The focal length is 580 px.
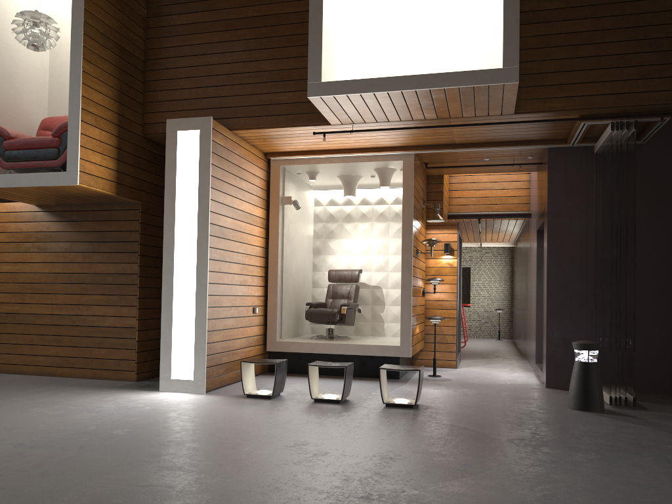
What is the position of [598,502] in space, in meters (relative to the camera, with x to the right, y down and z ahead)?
(1.43, 1.21, 3.18)

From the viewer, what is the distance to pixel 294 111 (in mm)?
6766

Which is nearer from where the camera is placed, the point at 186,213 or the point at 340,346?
the point at 186,213

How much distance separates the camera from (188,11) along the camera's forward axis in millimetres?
7154

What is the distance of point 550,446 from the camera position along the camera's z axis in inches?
172

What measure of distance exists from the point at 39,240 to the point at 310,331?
422 centimetres

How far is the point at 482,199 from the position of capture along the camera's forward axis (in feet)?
34.4

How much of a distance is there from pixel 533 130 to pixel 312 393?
3934 mm

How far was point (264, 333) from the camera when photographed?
8126 mm

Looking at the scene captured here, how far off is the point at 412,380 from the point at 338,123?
3.48 m

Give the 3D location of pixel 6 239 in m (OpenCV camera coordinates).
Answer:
(-4.37, -0.55, 7.72)

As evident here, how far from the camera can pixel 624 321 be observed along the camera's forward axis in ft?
20.0

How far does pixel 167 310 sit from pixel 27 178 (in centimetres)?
204

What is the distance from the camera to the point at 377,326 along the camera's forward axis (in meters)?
9.41

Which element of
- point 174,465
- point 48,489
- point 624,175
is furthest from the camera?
point 624,175

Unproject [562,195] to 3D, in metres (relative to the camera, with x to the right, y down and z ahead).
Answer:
(2.85, -1.08, 7.33)

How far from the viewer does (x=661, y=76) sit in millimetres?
5807

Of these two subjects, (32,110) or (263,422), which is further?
(32,110)

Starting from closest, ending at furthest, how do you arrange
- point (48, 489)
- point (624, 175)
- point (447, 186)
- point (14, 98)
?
point (48, 489) < point (624, 175) < point (14, 98) < point (447, 186)

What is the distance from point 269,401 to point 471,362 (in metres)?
5.08

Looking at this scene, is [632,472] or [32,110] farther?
[32,110]

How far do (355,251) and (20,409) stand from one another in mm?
5534

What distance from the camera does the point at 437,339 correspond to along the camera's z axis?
9221mm
